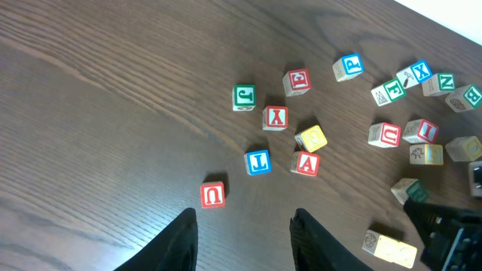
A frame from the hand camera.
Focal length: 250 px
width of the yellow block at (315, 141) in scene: 3 centimetres.
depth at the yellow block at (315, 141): 34 centimetres.
